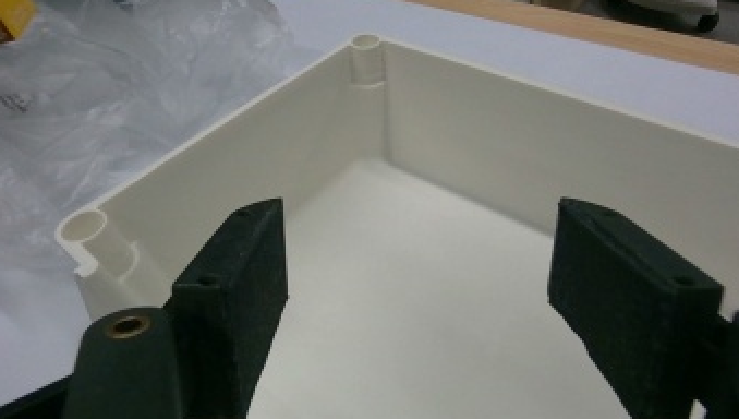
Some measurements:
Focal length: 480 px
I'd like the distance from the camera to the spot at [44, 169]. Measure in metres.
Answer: approximately 0.301 metres
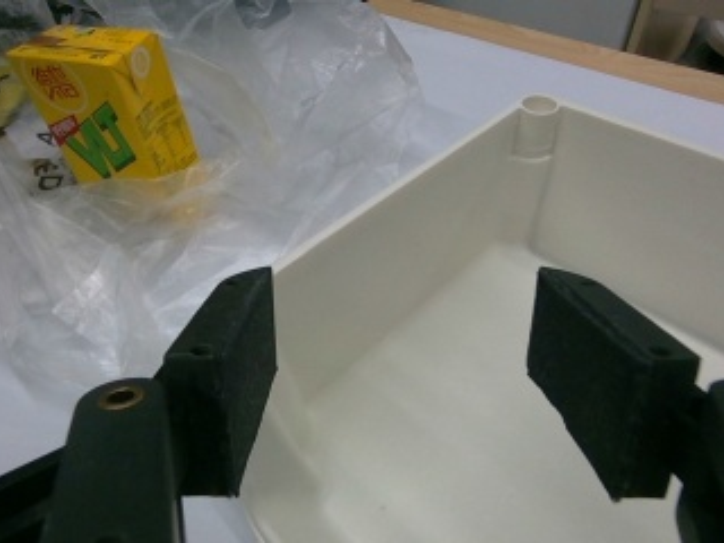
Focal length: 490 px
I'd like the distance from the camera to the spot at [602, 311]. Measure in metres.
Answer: approximately 0.082 metres
